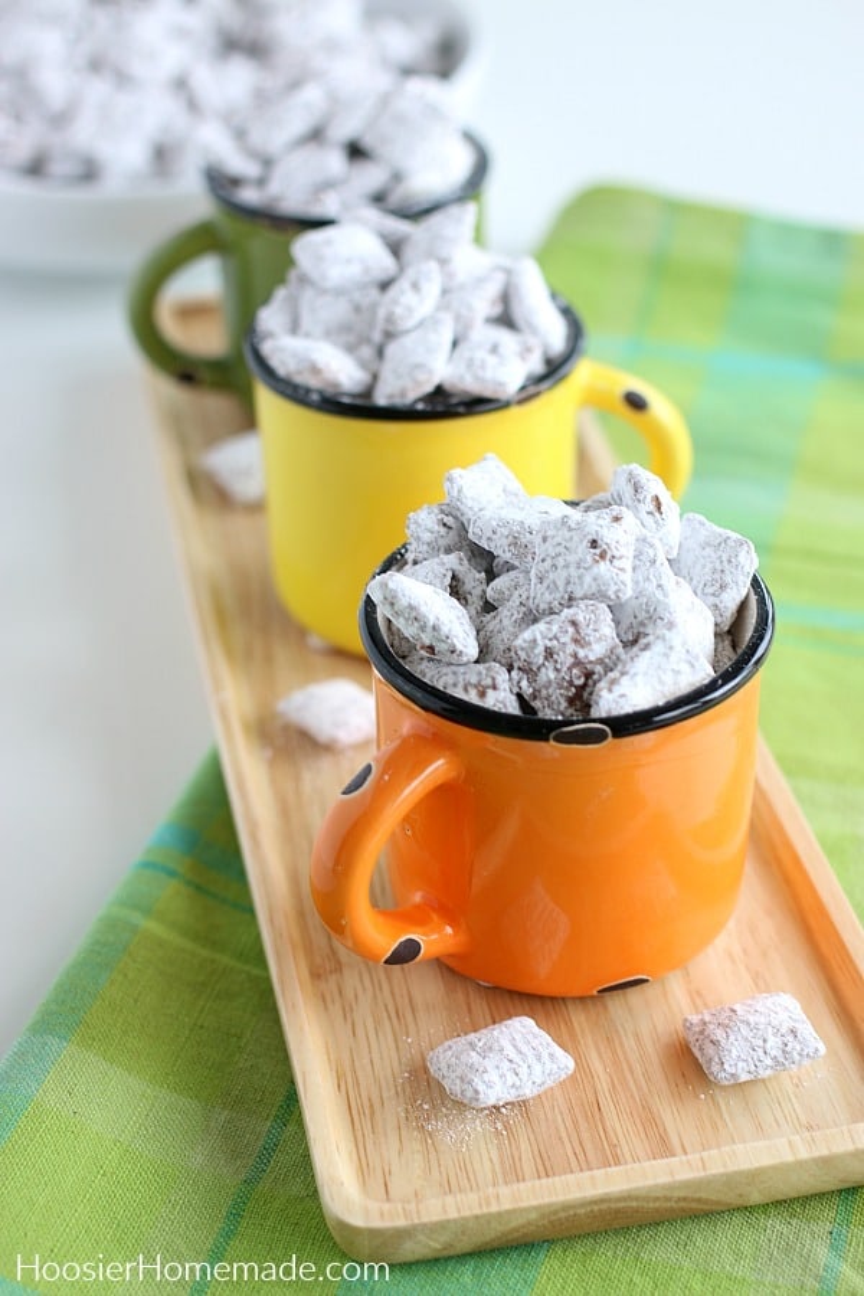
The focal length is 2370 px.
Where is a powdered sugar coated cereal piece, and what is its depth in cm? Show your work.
Pixel: (500, 1063)
Endpoints: (429, 1070), (569, 1056)
Size in the image = √((569 − 429)² + (1070 − 1056)²) = 141 px
Physical size ≈ 2.5 cm
Depth = focal length × physical size / size in the image = 2370 × 2.5 / 141 = 42.0 cm
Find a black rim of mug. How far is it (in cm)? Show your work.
Pixel: (568, 726)
Endpoints: (375, 668), (746, 683)
Size in the image = √((746 − 375)² + (683 − 668)²) = 371 px
Physical size ≈ 6.3 cm
Depth = focal length × physical size / size in the image = 2370 × 6.3 / 371 = 40.2 cm
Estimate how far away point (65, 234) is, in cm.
70.8
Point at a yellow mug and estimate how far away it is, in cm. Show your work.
Pixel: (409, 464)
Endpoints: (267, 516), (655, 390)
Size in the image = √((655 − 267)² + (516 − 390)²) = 408 px
Physical size ≈ 8.9 cm
Depth = focal length × physical size / size in the image = 2370 × 8.9 / 408 = 51.7 cm
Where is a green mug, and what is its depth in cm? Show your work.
Pixel: (241, 272)
Endpoints: (134, 336), (474, 137)
Size in the image = √((474 − 134)² + (336 − 137)²) = 394 px
Physical size ≈ 10.2 cm
Depth = focal length × physical size / size in the image = 2370 × 10.2 / 394 = 61.4 cm
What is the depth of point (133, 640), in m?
0.591
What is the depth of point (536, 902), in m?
0.425
